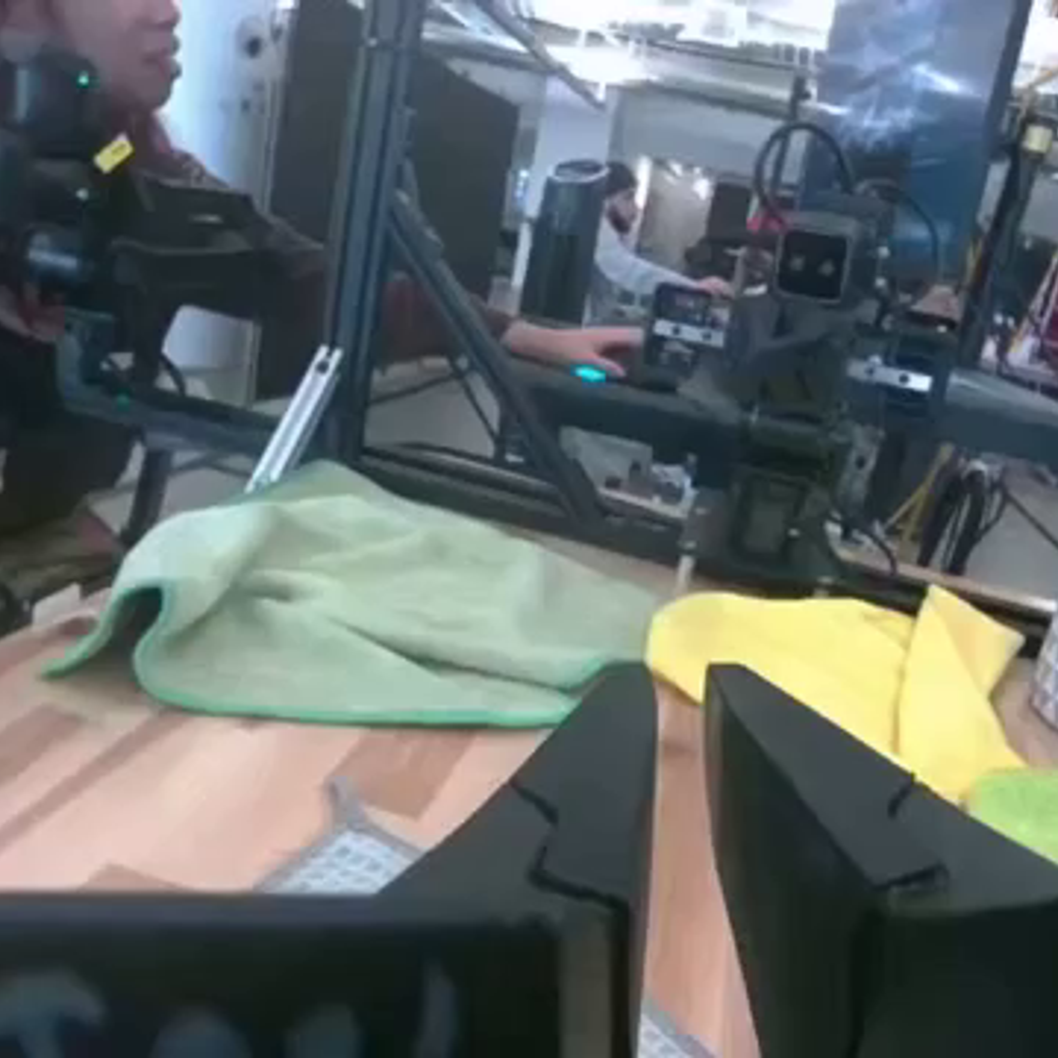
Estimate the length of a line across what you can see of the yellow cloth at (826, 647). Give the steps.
Real size ≈ 20.2 cm
Edges: (694, 597), (993, 712)
Size in pixels = sqrt((993 - 694)^2 + (712 - 597)^2) = 320 px
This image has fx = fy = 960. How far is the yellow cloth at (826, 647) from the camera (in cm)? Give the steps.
Distance = focal length * real size / size in pixels = 960 * 20.2 / 320 = 60.6 cm
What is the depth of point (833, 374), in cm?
55.4
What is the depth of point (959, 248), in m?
0.97
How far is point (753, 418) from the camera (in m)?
0.73
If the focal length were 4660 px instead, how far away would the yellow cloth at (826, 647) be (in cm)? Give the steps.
Distance = focal length * real size / size in pixels = 4660 * 20.2 / 320 = 294.2 cm
